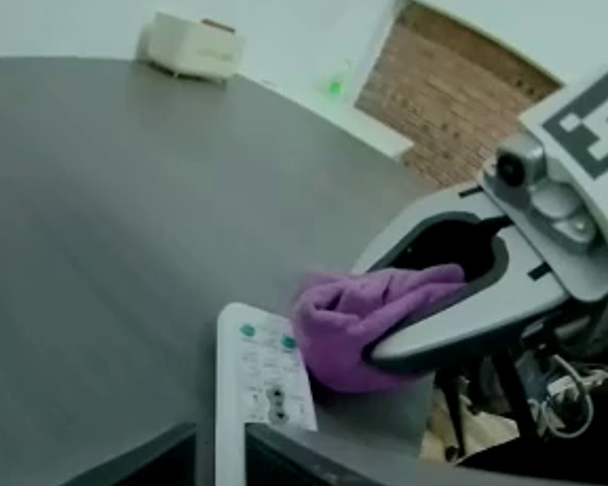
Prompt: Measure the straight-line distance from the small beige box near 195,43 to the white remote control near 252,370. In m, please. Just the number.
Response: 0.721

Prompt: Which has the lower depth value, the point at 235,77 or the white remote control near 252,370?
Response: white remote control near 252,370

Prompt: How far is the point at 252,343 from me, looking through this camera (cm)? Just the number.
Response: 15.6

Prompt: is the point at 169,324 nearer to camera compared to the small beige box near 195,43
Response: yes

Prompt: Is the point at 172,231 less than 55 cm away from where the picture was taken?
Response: yes

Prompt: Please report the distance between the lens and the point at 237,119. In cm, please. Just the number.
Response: 55.1

